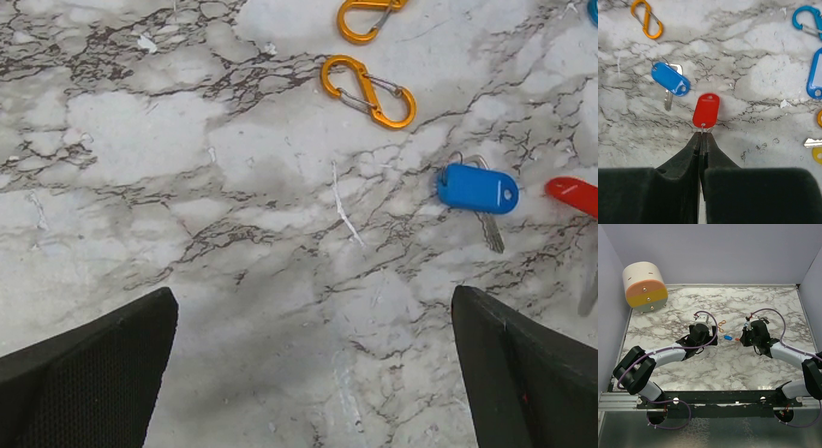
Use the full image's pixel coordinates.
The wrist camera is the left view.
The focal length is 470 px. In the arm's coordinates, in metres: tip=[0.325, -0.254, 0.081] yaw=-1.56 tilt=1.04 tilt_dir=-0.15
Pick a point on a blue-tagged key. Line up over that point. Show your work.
Blue-tagged key: at (477, 189)
Going straight down, the gripper lands at: (281, 300)
Offset right in the picture ≈ 0.099 m
Offset up in the picture ≈ 0.056 m
Picture right, in the arm's axes = (cos(yaw), sin(yaw)) = (cos(-1.56), sin(-1.56)) = (0.011, -1.000)
Picture up, in the arm's axes = (-sin(yaw), cos(yaw)) = (1.000, 0.011)
Move = offset right · picture right + offset up · picture up = 0.099 · (0.011, -1.000) + 0.056 · (1.000, 0.011) = (0.057, -0.098) m
New position = tip + move = (0.325, -0.254) + (0.057, -0.098) = (0.382, -0.352) m
Length of the move = √(0.057² + (-0.098)²) = 0.113 m
Lined up before moving (within 0.02 m)? 0.113 ≥ 0.02, so no
